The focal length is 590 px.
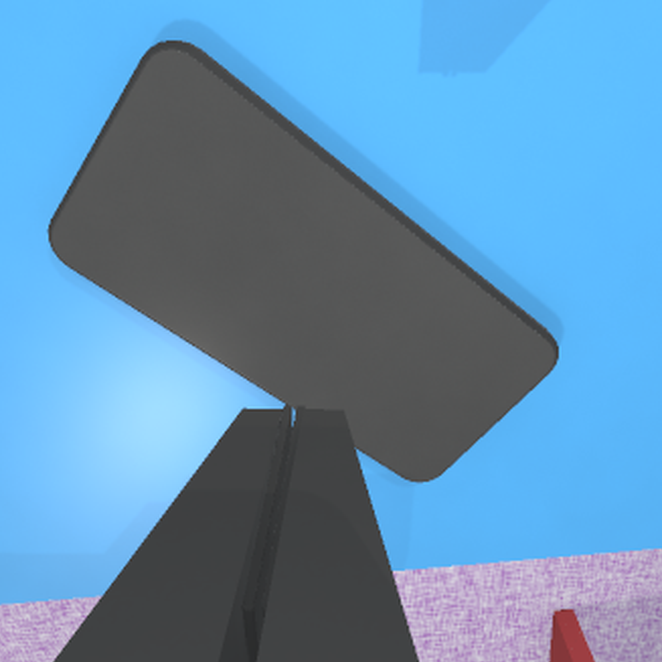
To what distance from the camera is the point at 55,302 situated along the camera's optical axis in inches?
7.31

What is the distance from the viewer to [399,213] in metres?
0.17

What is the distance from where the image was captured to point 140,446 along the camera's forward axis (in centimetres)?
20.9

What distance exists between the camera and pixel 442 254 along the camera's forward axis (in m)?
0.17

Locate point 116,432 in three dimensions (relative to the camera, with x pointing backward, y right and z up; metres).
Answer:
(-0.206, -0.074, -0.035)

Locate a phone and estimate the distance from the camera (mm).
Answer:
(292, 268), 171 mm

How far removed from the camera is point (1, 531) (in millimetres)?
226

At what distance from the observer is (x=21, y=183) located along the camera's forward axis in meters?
0.17

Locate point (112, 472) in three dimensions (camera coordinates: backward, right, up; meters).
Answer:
(-0.214, -0.078, -0.051)

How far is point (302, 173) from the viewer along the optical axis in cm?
16.0

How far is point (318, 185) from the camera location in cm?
16.1
